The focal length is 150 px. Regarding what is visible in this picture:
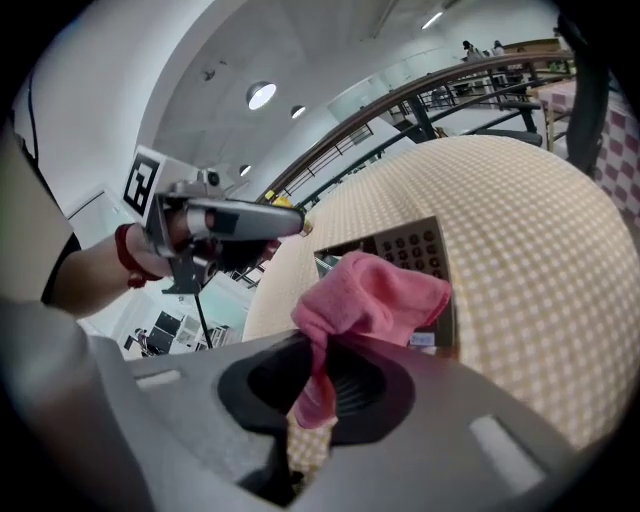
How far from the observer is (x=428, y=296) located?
8.2cm

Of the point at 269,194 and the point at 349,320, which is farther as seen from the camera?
the point at 269,194

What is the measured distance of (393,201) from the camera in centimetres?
37.4

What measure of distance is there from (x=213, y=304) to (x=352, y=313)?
235.7cm

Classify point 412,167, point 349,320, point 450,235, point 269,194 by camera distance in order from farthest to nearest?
point 269,194 > point 412,167 > point 450,235 > point 349,320

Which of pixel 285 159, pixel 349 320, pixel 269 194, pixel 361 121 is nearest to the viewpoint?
pixel 349 320

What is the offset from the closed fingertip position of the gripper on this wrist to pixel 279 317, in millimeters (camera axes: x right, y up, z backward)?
(-108, -124, -294)

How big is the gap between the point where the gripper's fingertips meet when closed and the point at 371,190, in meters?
0.52

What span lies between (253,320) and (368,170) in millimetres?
813

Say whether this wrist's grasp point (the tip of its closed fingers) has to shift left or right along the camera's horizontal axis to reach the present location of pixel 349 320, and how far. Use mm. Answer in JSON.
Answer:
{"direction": "right", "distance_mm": 23}

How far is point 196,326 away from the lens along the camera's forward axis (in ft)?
8.71

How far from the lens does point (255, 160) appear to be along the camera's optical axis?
19.402ft

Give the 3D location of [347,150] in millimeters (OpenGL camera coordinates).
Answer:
(1203, 4613, -5825)

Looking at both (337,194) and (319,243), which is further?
(337,194)

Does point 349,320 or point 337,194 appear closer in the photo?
point 349,320

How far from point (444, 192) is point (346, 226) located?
28.1 cm

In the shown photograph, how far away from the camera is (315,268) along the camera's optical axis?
0.43 meters

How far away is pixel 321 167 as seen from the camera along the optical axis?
6.36 meters

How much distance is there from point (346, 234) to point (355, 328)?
371mm

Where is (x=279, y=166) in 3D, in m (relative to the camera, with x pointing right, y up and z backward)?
(-1.945, 4.234, -6.481)

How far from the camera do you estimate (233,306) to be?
174.1 cm

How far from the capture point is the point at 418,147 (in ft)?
1.53

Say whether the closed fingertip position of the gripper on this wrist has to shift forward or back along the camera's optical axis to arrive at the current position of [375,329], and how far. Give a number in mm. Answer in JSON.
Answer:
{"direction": "back", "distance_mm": 29}

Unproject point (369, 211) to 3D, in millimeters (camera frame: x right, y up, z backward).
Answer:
(146, 129, -426)

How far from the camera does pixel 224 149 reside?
4.16m

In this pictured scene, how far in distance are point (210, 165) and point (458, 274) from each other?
6606 mm

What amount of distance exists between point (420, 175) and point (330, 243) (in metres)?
0.34
